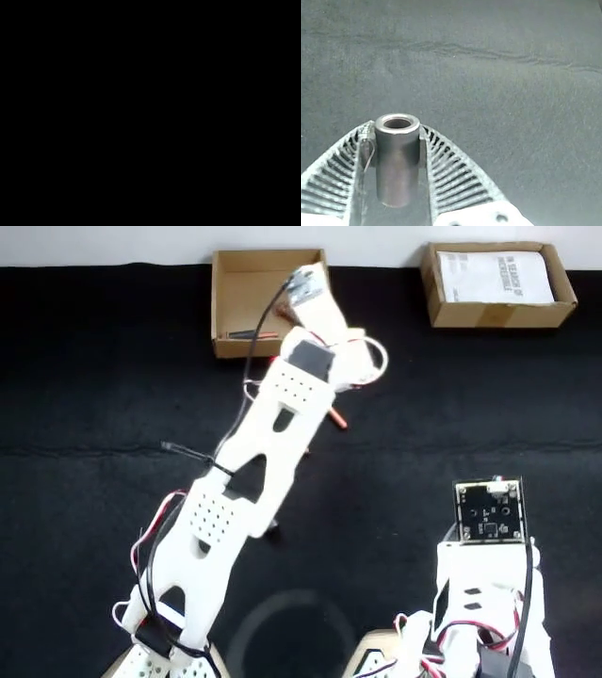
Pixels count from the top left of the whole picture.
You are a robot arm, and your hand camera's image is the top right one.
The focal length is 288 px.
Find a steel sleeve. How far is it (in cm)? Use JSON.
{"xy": [397, 167], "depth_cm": 12.5}
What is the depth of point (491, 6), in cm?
43.2
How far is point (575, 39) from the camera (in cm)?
47.3
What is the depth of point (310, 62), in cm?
29.3
